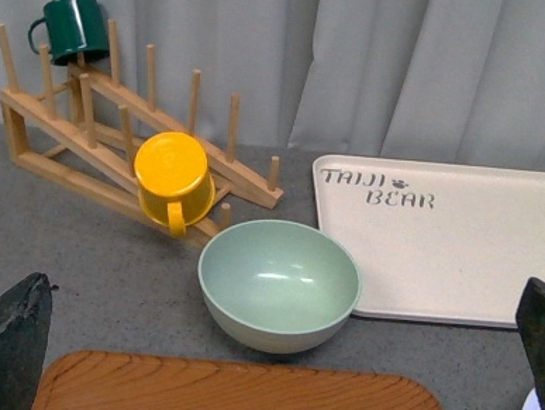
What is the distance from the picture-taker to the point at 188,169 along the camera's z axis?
0.51 m

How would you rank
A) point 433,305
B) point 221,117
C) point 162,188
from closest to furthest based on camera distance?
1. point 162,188
2. point 433,305
3. point 221,117

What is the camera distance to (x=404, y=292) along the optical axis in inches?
21.71

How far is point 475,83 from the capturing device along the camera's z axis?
0.71 meters

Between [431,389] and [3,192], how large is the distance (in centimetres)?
49.0

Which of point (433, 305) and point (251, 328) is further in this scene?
point (433, 305)

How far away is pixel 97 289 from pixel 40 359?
438 millimetres

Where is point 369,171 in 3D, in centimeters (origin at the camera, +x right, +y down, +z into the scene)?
(12.5, -4.4, 74.2)

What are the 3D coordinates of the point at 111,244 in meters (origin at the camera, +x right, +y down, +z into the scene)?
(-0.164, 0.040, 0.564)

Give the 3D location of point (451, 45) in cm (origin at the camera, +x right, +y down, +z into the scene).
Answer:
(21.0, -18.8, 67.6)

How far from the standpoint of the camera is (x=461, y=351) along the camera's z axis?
501 mm

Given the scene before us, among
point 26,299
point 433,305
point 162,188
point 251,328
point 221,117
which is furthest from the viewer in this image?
point 221,117

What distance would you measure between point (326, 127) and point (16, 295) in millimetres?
684

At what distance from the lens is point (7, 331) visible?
0.258 feet

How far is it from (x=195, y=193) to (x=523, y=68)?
0.45 meters

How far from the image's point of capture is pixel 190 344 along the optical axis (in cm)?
46.8

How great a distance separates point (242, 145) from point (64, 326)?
37.2 centimetres

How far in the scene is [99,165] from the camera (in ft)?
1.91

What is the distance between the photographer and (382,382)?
1.469 feet

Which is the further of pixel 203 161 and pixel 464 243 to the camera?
pixel 464 243

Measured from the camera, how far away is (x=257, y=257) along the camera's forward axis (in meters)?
0.53

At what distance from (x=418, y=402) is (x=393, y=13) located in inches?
17.59

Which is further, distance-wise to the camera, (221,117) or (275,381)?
(221,117)
